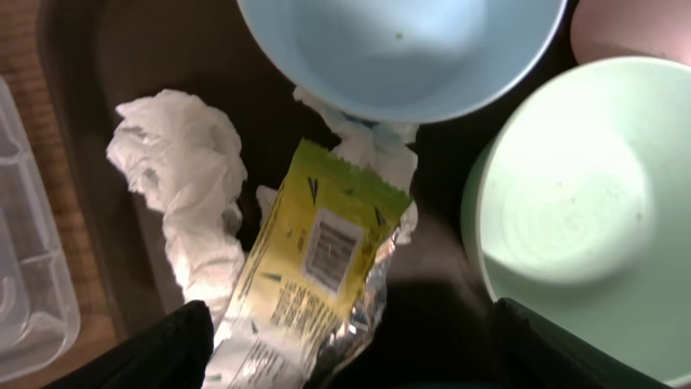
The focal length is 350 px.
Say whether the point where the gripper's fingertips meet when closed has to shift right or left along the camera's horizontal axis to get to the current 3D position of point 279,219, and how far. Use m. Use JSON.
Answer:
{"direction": "left", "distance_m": 0.024}

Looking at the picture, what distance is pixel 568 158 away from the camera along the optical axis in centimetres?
16.5

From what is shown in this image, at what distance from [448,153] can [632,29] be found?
0.08m

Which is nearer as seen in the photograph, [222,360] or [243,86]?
[222,360]

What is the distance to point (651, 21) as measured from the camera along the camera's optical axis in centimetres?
12.6

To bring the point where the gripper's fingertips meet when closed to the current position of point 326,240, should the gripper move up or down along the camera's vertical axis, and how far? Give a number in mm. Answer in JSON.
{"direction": "up", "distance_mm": 18}

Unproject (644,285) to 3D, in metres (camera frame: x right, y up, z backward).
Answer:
(0.137, -0.042, -0.160)

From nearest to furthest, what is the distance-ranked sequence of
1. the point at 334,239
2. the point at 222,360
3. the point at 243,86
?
the point at 334,239, the point at 222,360, the point at 243,86

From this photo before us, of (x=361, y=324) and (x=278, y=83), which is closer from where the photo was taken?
(x=361, y=324)

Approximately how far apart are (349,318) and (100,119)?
143 millimetres

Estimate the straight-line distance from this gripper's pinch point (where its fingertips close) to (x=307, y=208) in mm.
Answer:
41

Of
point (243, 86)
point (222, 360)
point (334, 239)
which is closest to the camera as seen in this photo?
point (334, 239)

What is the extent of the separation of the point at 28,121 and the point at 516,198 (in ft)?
0.74

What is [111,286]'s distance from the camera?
0.16 metres

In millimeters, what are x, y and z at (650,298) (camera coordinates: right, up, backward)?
(135, -46, -154)

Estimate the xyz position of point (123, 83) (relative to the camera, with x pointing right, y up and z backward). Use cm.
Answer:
(-10.4, 5.2, -16.1)

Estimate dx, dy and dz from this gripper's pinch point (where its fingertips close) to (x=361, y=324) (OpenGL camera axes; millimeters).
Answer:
(6, -14, -33)

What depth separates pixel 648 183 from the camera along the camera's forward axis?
6.48 inches

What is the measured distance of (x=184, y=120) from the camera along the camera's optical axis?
134 millimetres

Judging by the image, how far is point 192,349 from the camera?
8.7cm

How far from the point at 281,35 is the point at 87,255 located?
0.432ft

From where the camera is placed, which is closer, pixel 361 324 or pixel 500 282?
pixel 361 324

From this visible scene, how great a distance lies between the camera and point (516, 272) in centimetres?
16.7

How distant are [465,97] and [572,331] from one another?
0.404ft

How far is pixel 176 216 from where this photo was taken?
0.465 feet

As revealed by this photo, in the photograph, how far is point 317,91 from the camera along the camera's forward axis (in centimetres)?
12.0

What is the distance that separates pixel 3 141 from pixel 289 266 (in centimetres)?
14.4
